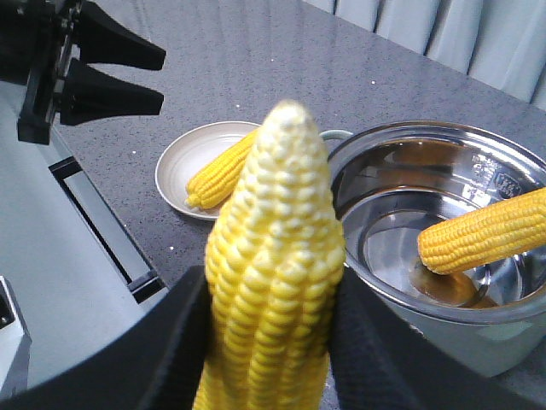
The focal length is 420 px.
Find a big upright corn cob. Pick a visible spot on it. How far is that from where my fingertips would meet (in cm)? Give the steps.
Where the fingertips would meet: at (271, 297), depth ≈ 12.0 cm
Big upright corn cob: at (274, 256), depth ≈ 9.7 cm
Forward = object depth - fingertip depth = 9.7 - 12.0 = -2.3 cm
Right of the fingertips ≈ 0.1 cm
Down from the fingertips ≈ -1.5 cm
Straight-line distance = √(forward² + right² + down²) = √((-2.3)² + 0.1² + (-1.5)²) = 2.7 cm
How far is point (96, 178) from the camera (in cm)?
63.1
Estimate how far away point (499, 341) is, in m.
0.336
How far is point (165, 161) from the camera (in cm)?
61.6
